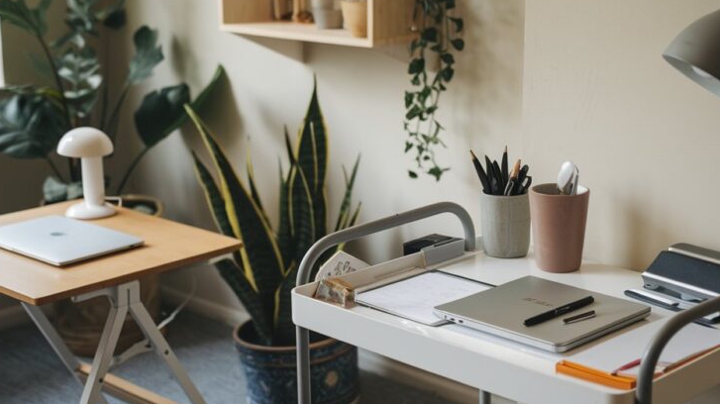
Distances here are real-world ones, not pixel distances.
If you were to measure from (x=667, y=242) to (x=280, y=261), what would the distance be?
1.29 metres

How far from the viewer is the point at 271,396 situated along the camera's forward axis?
9.91 ft

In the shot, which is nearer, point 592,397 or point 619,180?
point 592,397

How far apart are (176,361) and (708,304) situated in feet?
4.80

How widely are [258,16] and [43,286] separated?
4.17 feet

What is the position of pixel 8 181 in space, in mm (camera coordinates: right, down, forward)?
(-1296, -75, 3780)

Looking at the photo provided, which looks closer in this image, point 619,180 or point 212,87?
point 619,180

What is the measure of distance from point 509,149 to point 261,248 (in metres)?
0.79

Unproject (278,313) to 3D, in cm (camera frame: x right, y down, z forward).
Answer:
(-24, 33, 301)

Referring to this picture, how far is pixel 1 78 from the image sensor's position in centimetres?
368

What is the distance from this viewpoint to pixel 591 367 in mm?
1579

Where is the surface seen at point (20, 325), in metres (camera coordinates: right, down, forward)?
(-1.26, 0.46, 3.82)

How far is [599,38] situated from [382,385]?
1508 millimetres

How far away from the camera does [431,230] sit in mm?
3016

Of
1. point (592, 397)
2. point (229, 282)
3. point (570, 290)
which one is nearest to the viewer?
point (592, 397)

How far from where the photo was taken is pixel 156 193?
3.93 m

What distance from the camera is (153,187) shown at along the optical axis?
3943mm

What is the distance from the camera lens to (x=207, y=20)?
3554 millimetres

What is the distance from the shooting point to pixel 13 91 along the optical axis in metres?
3.54

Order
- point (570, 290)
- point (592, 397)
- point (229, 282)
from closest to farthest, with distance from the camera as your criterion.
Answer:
point (592, 397), point (570, 290), point (229, 282)

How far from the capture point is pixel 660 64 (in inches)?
80.2

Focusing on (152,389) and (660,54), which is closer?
(660,54)

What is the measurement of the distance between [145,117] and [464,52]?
1.28 meters
